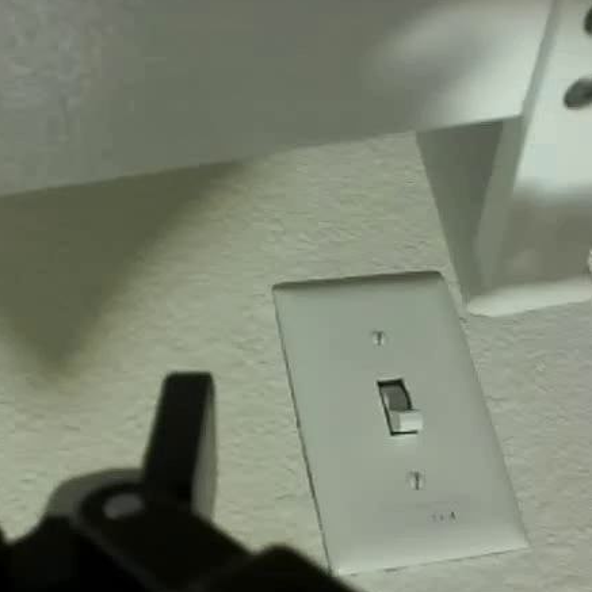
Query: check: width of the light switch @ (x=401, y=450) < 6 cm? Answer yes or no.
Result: no
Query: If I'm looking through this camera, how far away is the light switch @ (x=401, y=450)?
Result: roughly 37.3 cm
